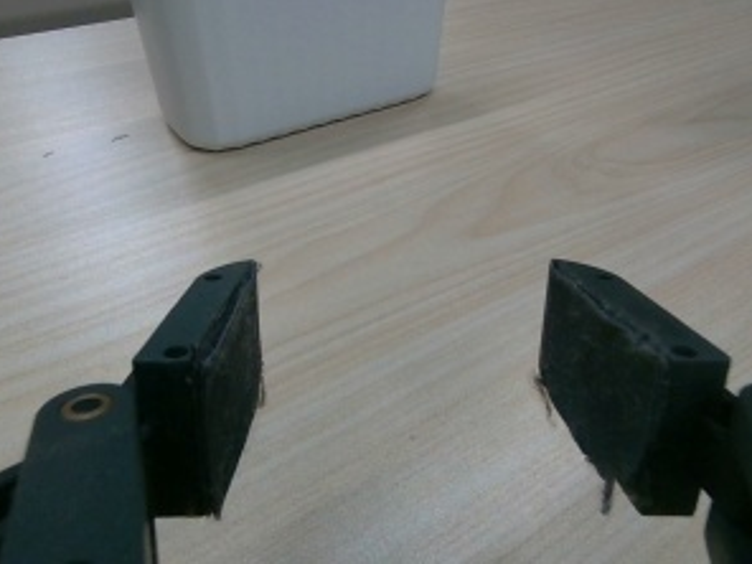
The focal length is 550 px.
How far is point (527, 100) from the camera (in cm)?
30.1
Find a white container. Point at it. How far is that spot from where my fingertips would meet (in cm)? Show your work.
Where the fingertips would meet: at (405, 296), depth ≈ 11.4 cm
White container: at (293, 36), depth ≈ 23.6 cm
Forward = object depth - fingertip depth = 23.6 - 11.4 = 12.2 cm
Right of the fingertips ≈ -3.7 cm
Down from the fingertips ≈ -10.3 cm
Total distance = sqrt(forward^2 + right^2 + down^2) = sqrt(12.2^2 + (-3.7)^2 + (-10.3)^2) = 16.4 cm
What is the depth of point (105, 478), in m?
0.056
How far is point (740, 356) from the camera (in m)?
0.161
